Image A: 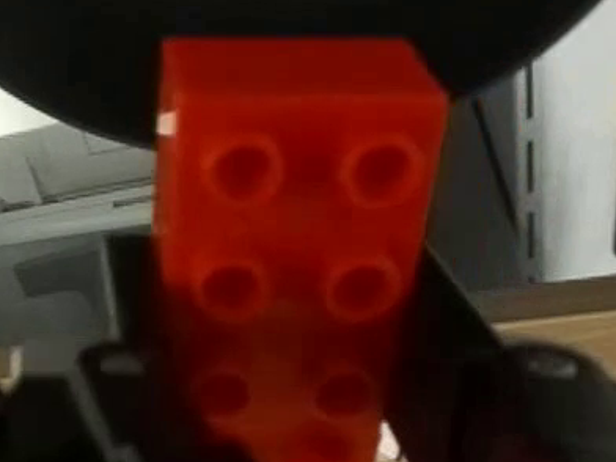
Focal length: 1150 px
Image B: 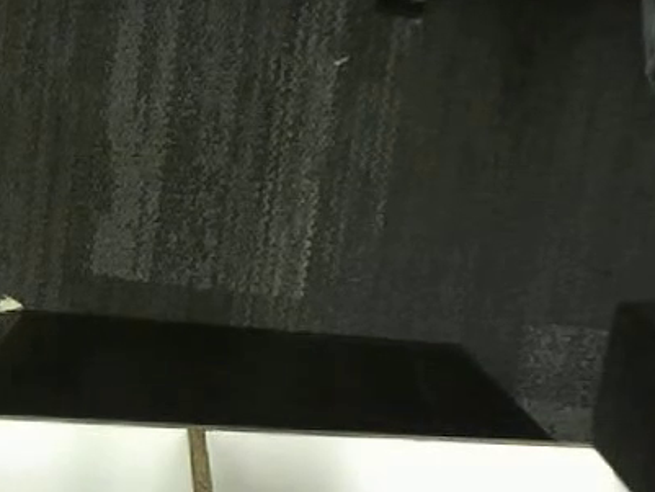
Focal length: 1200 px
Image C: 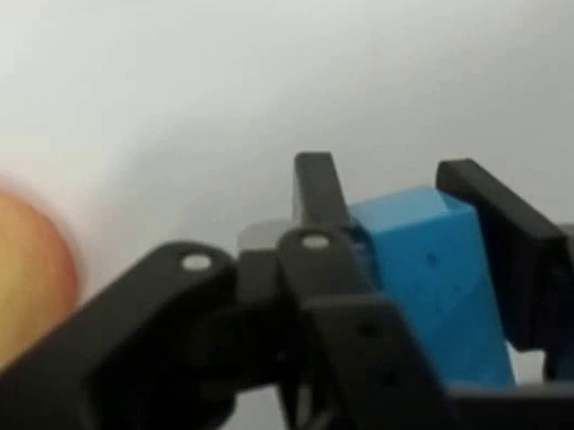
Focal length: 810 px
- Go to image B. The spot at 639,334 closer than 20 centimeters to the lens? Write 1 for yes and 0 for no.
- 1
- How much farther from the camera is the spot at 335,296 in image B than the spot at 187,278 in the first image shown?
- 125 centimeters
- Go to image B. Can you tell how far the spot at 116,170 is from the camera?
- around 134 centimeters
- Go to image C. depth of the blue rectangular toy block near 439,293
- around 15 centimeters
